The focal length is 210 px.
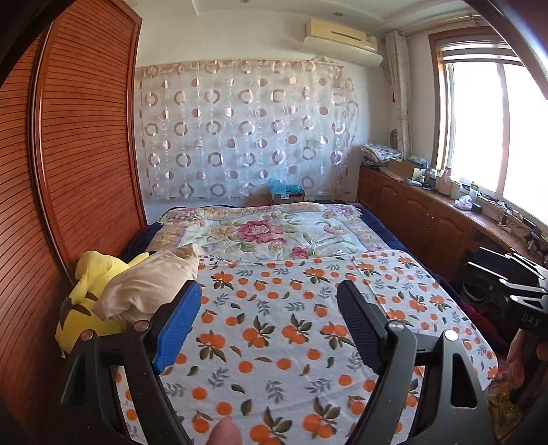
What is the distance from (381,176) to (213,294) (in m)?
1.940

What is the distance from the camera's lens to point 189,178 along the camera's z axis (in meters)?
1.914

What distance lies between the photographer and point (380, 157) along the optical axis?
173.6cm

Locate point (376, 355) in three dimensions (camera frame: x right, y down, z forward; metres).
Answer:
(0.042, 0.049, 0.064)

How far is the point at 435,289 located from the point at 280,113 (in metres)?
1.890

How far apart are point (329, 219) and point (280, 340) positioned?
111.0 cm

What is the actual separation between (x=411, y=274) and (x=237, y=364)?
436mm

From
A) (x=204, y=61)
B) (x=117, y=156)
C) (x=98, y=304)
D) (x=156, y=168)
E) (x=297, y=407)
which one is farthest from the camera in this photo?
(x=156, y=168)

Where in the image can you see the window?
(497,130)

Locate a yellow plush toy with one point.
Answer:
[86,308]

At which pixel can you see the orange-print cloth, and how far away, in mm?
(274, 322), 323 mm

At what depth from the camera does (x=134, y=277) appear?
12.32 inches

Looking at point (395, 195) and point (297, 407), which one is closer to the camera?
point (297, 407)

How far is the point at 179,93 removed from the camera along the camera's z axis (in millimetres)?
1528

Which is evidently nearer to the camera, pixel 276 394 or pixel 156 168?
pixel 276 394

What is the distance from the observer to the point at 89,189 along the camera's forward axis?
0.606 meters

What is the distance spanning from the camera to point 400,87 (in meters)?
1.516

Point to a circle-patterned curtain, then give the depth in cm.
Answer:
(240, 130), 179.2 cm

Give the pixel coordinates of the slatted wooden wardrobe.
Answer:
(86, 137)

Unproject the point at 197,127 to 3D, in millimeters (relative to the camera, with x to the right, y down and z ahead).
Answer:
(-652, -948, 1711)

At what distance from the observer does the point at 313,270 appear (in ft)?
1.469

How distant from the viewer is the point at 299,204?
1509 mm

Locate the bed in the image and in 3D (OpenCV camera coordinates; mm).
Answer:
(343,219), at (487, -67, 1320)
